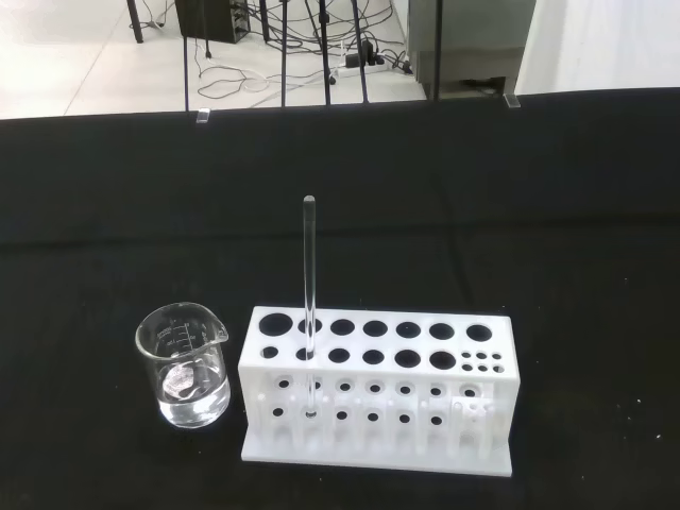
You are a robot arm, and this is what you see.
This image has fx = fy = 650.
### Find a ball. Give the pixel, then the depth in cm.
no ball in view

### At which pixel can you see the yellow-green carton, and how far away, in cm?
not visible

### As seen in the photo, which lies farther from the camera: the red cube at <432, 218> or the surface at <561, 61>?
no red cube in this image

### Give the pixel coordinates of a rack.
<377, 388>

